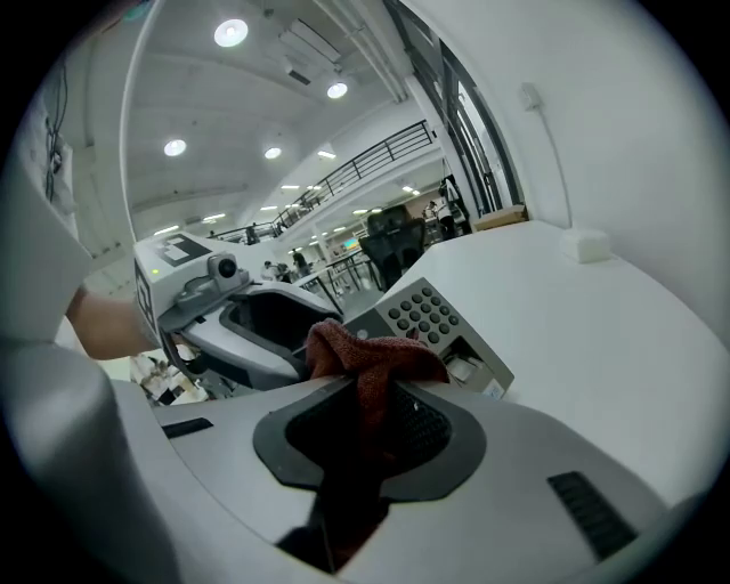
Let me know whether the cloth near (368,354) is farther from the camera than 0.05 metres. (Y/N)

Y

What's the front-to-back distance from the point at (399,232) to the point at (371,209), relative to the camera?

It's 4.37 metres farther away.

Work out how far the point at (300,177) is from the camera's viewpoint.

That's 5.21 metres.

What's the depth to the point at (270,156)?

4.27 metres.

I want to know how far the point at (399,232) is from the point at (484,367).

That's roughly 1.21 metres.

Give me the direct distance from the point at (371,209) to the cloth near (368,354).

The distance is about 6.15 metres.

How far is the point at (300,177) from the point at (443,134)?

About 4.72 metres.

